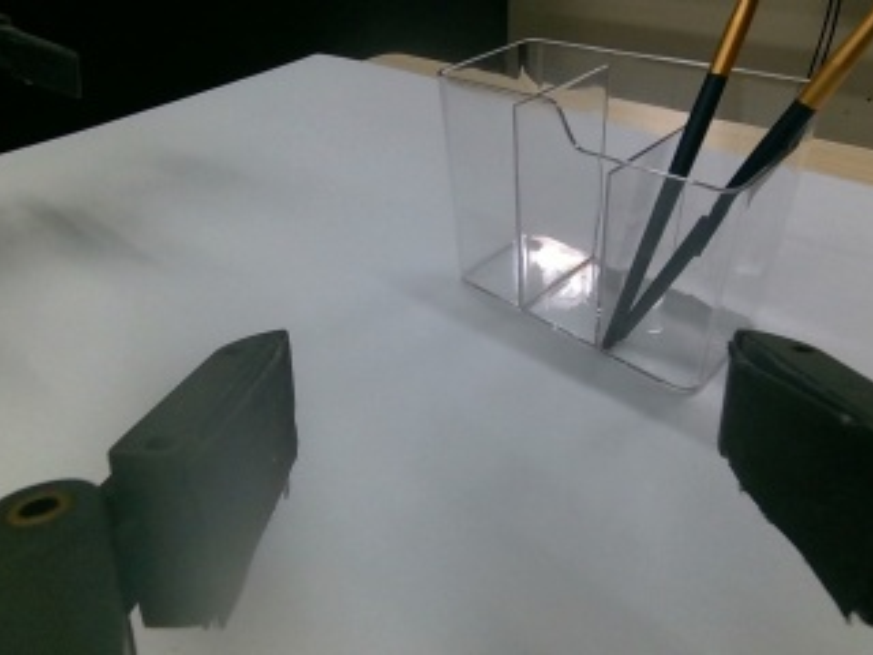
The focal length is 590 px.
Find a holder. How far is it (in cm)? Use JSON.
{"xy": [536, 118], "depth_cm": 20.7}
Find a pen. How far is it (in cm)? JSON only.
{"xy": [781, 137], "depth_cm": 18.6}
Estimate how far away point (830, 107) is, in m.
1.287
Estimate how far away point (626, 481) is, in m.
0.199
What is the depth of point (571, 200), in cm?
21.5
